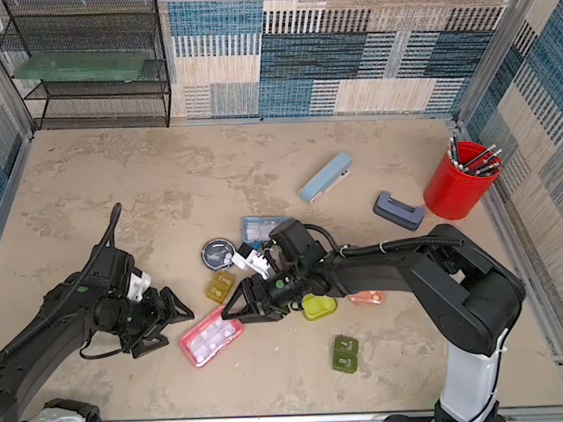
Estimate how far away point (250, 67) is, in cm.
115.1
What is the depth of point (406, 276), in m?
0.535
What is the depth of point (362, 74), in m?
1.177
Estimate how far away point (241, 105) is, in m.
1.243
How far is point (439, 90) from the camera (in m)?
1.213
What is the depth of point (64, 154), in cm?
118.0
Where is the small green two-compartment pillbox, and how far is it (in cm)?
(344, 359), 81.7 cm
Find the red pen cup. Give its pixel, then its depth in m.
(468, 174), 0.916 m
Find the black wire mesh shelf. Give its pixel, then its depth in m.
(80, 64), 0.992 m
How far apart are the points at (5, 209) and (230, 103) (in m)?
0.635
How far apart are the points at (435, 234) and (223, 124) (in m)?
0.763
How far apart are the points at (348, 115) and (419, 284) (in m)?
0.813
